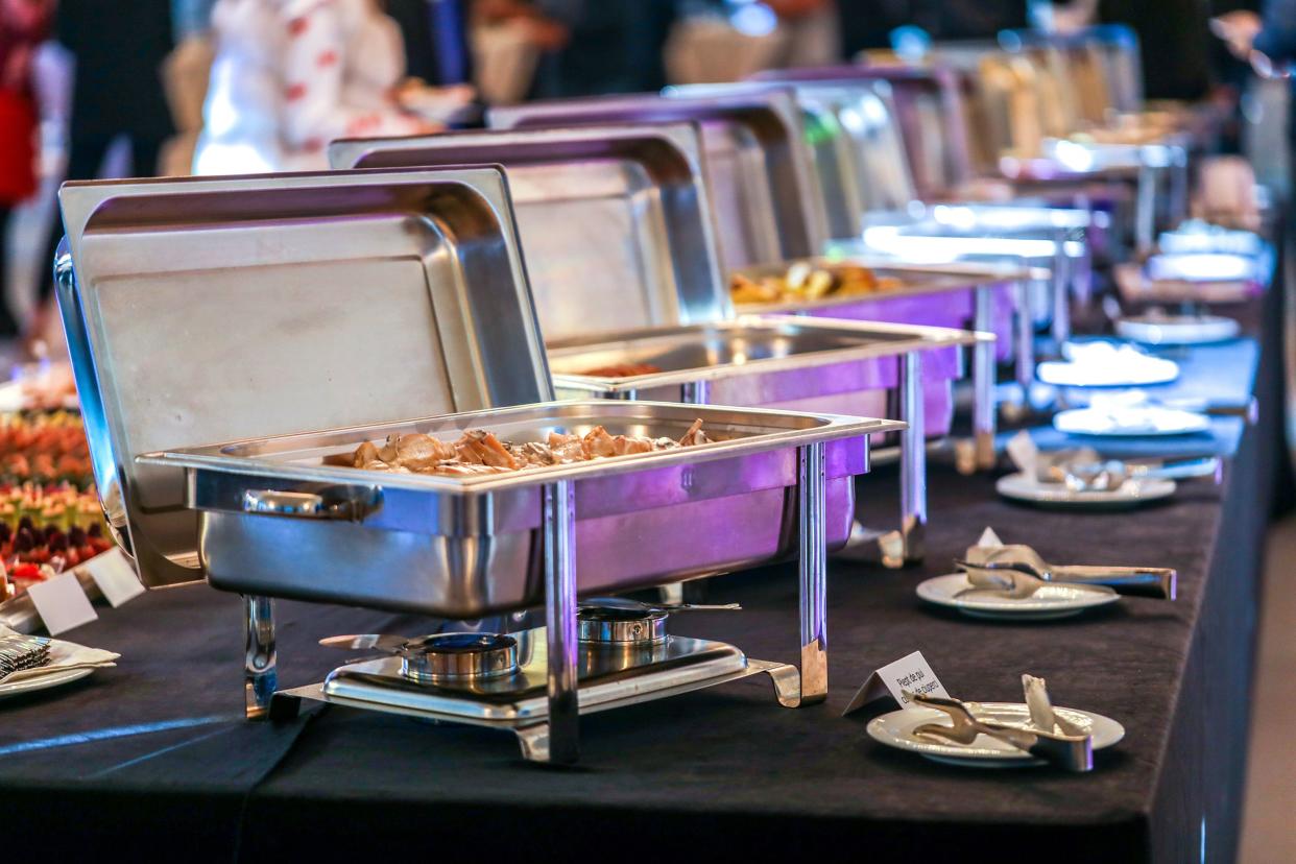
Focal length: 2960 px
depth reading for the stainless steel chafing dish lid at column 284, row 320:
2.59m.
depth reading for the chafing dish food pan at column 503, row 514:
2.07m.
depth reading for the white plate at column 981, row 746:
2.13m.
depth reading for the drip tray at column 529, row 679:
2.21m.
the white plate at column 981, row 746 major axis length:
0.19m.
